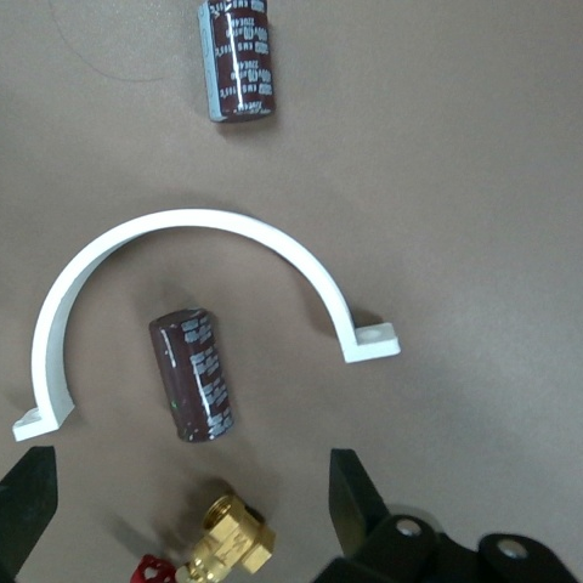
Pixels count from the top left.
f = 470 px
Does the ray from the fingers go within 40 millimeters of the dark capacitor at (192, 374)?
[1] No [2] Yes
2
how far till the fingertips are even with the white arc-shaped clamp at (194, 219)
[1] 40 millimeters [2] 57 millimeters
2
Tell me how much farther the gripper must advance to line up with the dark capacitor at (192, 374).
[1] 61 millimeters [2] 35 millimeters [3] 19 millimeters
1
